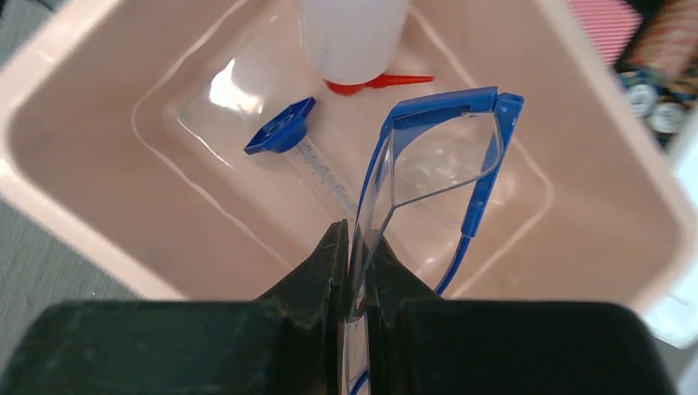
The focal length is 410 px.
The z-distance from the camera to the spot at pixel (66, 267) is 30.4 cm.
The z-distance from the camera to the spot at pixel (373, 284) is 9.1 cm.
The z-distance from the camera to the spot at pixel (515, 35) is 19.5 cm.
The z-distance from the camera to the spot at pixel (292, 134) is 26.4 cm.
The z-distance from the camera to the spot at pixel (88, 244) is 16.1 cm.
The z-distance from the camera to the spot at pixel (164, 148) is 26.4 cm.
